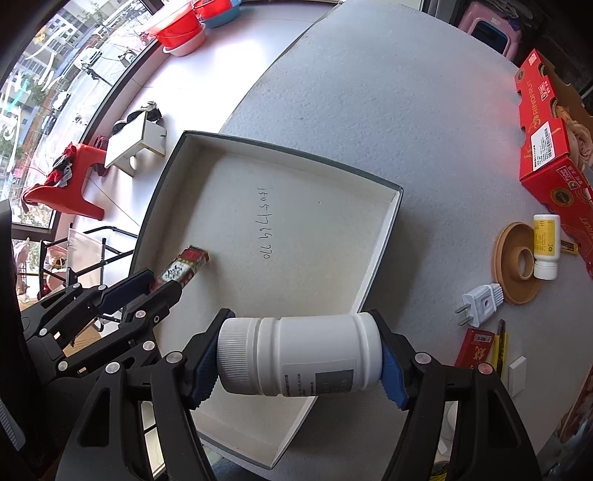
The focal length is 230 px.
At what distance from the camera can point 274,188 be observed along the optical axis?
0.190 meters

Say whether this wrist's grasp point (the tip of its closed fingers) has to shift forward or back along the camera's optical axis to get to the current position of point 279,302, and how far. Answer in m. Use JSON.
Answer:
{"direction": "forward", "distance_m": 0.055}

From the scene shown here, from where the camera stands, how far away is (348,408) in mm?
175

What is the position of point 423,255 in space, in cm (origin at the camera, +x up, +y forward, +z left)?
(-0.2, 17.3, -10.5)

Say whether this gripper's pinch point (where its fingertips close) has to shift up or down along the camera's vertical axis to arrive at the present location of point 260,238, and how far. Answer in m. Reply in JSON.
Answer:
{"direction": "up", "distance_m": 0.049}

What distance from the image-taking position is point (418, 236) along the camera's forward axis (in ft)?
0.574

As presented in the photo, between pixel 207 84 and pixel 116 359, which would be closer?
pixel 116 359

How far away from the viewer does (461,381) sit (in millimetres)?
61

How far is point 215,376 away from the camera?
83 mm

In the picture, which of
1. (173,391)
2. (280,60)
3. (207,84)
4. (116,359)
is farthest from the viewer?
(207,84)

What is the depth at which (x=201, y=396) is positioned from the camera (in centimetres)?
6.6

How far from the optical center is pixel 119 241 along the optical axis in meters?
0.872

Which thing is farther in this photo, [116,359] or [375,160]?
[375,160]

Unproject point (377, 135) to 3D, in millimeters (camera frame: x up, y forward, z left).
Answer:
(110, 185, -73)

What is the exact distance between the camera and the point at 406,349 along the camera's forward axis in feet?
0.262

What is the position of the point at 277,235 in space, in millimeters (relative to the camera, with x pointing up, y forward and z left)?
(15, 187, 18)

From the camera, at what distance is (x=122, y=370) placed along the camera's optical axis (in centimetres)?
6.0

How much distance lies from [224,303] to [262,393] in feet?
0.394

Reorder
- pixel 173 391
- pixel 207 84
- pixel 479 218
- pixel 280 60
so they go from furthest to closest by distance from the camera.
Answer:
pixel 207 84
pixel 280 60
pixel 479 218
pixel 173 391

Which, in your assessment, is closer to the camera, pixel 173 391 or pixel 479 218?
pixel 173 391

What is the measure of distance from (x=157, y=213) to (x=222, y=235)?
0.073 metres

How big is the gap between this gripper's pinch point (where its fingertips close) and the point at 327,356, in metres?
0.048

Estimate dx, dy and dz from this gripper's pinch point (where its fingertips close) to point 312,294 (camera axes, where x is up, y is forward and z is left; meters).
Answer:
(0.003, 0.052, -0.010)

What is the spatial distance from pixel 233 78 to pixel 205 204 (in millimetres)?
1027

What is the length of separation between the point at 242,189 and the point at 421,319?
0.194 meters

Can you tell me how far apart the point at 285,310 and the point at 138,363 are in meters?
0.124

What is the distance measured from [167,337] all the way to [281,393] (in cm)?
18.1
